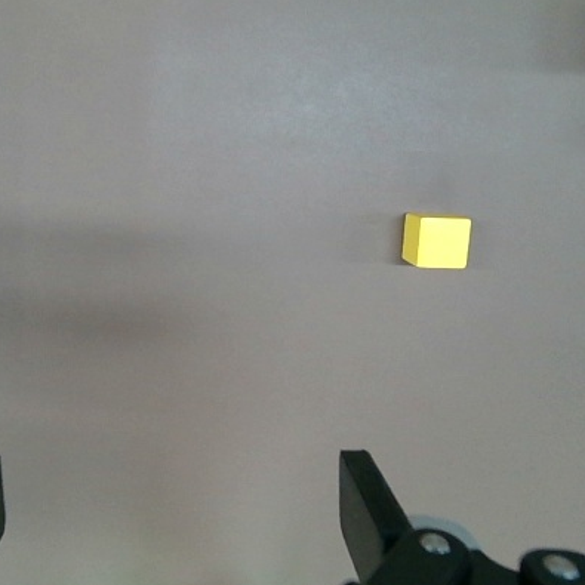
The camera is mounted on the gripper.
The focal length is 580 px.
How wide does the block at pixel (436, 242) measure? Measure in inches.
About 2.5 in.
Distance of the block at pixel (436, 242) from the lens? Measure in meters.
About 0.562 m.
